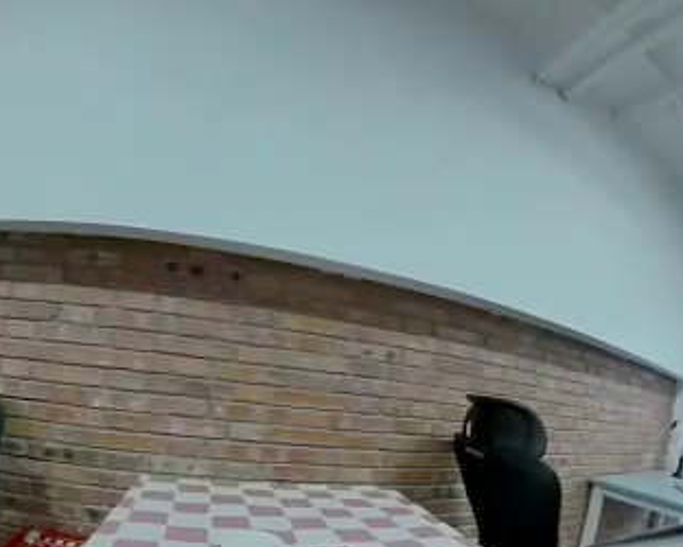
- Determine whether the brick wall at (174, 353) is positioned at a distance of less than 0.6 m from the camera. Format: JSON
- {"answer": false}
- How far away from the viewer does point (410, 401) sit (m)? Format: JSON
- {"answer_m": 1.06}
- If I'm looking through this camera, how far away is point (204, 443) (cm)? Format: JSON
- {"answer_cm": 81}
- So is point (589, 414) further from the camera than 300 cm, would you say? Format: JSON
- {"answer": false}
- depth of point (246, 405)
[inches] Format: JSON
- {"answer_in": 35}
